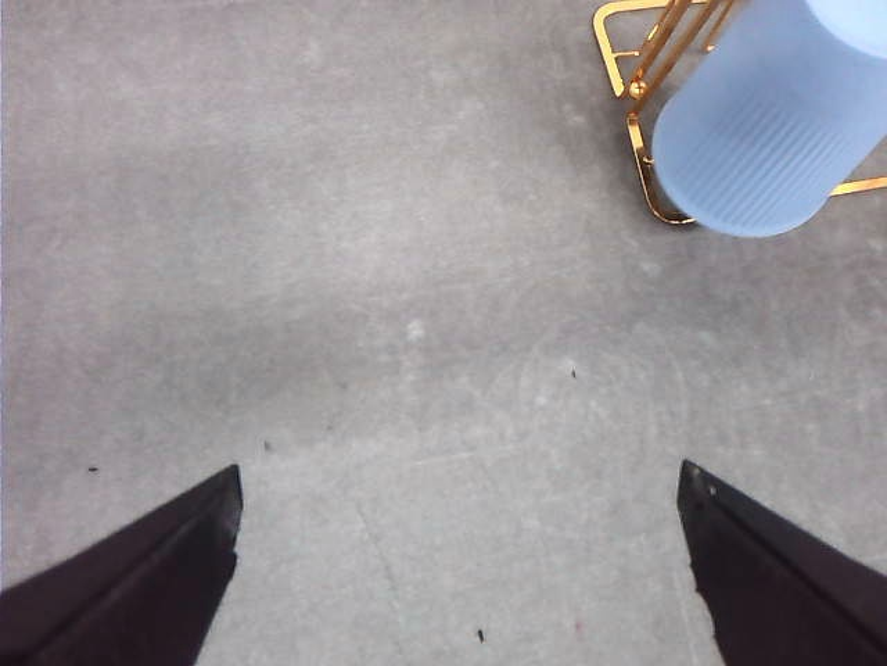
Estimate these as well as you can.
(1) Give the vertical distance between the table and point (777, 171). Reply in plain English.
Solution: Relative to the table, the height of point (777, 171) is 9.0 centimeters.
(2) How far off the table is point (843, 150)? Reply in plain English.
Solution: Point (843, 150) is 10.7 centimeters above the table.
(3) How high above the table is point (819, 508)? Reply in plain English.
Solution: Measured up from the table, point (819, 508) is at 0.0 centimeters.
